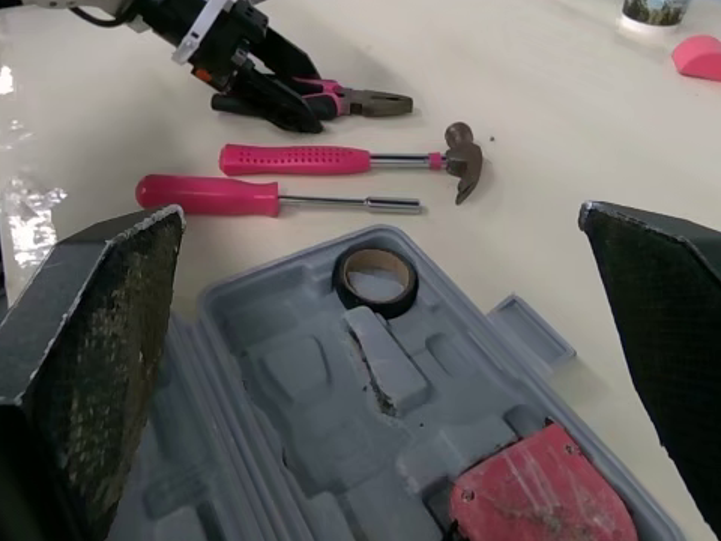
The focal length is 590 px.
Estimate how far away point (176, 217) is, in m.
0.102
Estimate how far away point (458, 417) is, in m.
0.249
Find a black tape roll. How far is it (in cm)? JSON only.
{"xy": [358, 259], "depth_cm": 31.5}
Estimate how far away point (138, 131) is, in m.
0.436
